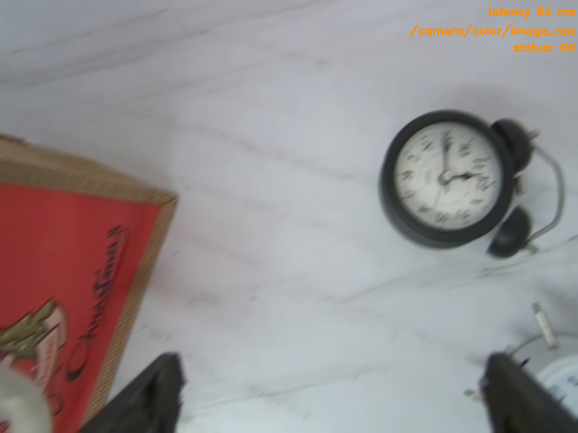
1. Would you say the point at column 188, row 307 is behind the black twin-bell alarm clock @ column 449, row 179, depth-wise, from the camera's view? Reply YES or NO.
YES.
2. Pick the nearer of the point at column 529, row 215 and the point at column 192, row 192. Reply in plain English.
Closer: the point at column 529, row 215
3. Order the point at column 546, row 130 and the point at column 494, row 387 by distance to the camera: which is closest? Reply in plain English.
Should be the point at column 494, row 387.
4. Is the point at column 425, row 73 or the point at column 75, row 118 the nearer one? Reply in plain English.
The nearer one is the point at column 425, row 73.
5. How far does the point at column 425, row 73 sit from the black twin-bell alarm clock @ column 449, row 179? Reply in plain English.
I'd say 99 mm.
